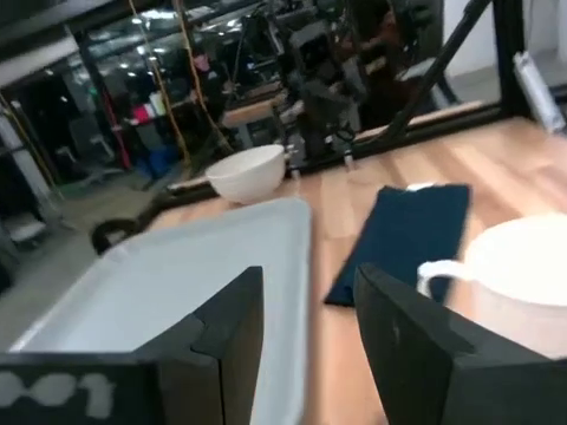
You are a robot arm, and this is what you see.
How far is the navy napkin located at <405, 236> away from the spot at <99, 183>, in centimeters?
Roughly 462.4 cm
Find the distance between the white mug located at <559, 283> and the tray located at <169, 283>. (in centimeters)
Roughly 43.7 cm
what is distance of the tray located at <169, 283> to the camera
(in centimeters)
Roughly 51.2 cm
